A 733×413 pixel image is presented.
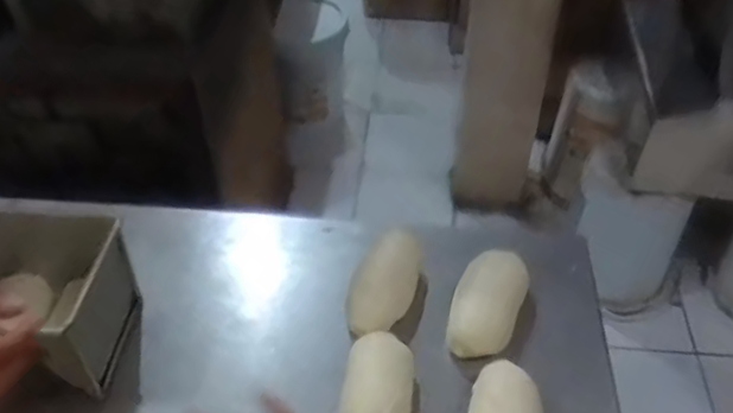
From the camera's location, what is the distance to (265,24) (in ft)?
6.378

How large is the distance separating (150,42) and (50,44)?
0.644 feet

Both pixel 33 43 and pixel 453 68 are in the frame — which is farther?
pixel 453 68

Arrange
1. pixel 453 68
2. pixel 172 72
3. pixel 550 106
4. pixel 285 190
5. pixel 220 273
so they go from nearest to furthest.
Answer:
pixel 220 273 < pixel 172 72 < pixel 550 106 < pixel 285 190 < pixel 453 68

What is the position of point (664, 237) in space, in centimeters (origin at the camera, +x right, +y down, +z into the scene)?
(78.6, 8.3, 179.3)

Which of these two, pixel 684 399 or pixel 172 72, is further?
pixel 684 399

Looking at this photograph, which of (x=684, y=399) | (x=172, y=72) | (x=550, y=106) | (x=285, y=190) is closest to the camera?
(x=172, y=72)

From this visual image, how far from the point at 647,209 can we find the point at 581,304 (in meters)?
1.064

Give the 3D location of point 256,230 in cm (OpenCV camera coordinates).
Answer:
(-14.0, 3.1, 86.7)

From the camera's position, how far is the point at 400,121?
6.769 ft

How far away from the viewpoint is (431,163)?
6.928 feet

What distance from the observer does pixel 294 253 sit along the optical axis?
0.838 m

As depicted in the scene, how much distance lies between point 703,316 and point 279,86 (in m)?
1.392

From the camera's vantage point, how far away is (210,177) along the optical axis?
1375 millimetres

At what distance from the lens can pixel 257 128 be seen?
6.956 ft

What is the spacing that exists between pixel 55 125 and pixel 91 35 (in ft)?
2.280

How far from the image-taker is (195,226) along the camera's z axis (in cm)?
86.7

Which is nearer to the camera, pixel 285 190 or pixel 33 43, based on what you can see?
pixel 33 43

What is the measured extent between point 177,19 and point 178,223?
52.9 cm

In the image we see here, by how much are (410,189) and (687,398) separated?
91.6 centimetres

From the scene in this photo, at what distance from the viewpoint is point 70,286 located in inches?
30.09

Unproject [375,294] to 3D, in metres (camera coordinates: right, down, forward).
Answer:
(0.010, 0.095, 0.734)

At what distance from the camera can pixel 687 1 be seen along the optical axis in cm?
157.9
